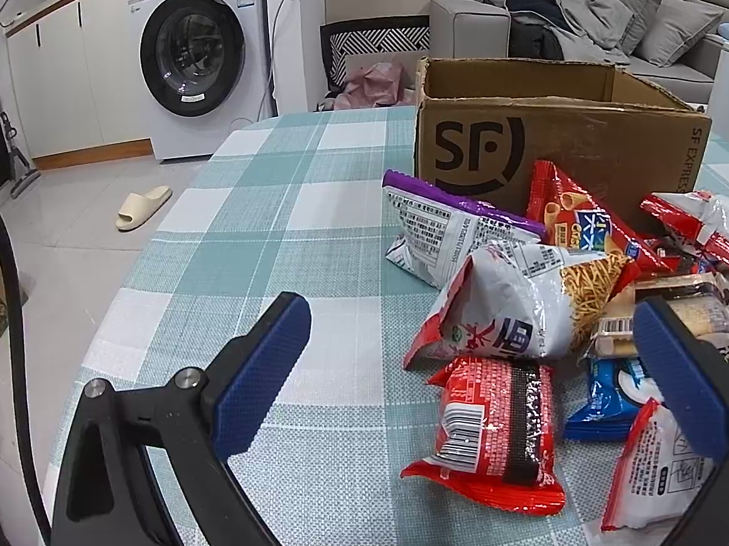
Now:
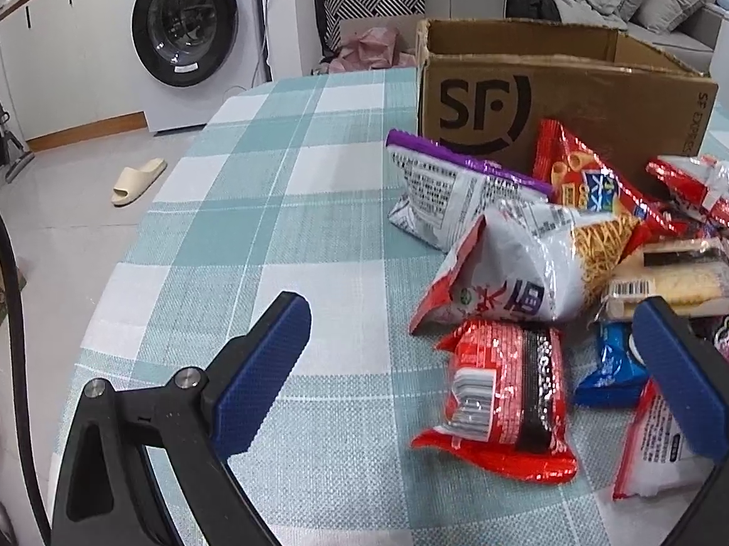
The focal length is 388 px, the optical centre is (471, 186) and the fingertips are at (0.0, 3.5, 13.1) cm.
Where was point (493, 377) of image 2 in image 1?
[482, 411]
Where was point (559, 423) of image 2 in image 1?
[547, 457]
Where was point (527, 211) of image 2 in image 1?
[518, 251]
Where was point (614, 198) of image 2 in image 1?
[606, 236]
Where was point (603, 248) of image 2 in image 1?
[592, 286]
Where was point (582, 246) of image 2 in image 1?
[571, 285]
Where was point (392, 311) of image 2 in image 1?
[387, 346]
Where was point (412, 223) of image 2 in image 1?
[409, 261]
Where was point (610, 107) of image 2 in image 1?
[604, 146]
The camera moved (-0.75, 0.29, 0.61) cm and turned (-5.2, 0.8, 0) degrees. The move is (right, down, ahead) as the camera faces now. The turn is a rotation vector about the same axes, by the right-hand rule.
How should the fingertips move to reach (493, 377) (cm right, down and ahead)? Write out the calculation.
Same point in image 1: (482, 411)
Lens distortion: noticeable, but triangulation still works here
Without the rotation = (482, 411) rotated by (5.2, -0.8, 0) degrees = (476, 366)
Disparity in x = 476 - 493 = -17 px
Pixels from centre = 476 - 471 = 5 px
Depth = (focal length × move right - pixels from centre × move ahead) / disparity = (388 × (-0.75) - 5 × 0.61) / (-17) = (-291 - 3.05) / (-17) = -294.05 / (-17) = 17.3 cm
Right of the camera ≈ 1.1 cm
Down from the camera ≈ 9.3 cm
Offset = (right, down, depth) - fingertips = (1.1, 9.3, 17.3) - (0.0, 3.5, 13.1) = (1.1, 5.8, 4.2) cm
If I closed now, would that point be between the fingertips? no
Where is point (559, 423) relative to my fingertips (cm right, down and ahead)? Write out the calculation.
Same point in image 1: (547, 457)
Lens distortion: noticeable, but triangulation still works here
Without the rotation = (547, 457) rotated by (5.2, -0.8, 0) degrees = (537, 407)
Disparity in x = 537 - 559 = -22 px
Pixels from centre = 537 - 471 = 66 px
Depth = (focal length × move right - pixels from centre × move ahead) / disparity = (388 × (-0.75) - 66 × 0.61) / (-22) = (-291 - 40.26) / (-22) = -331.26 / (-22) = 15.1 cm
Right of the camera ≈ 4.0 cm
Down from the camera ≈ 11.0 cm
Offset = (right, down, depth) - fingertips = (4.0, 11.0, 15.1) - (0.0, 3.5, 13.1) = (4.0, 7.5, 2.0) cm
If I closed now, would that point be between the fingertips? no
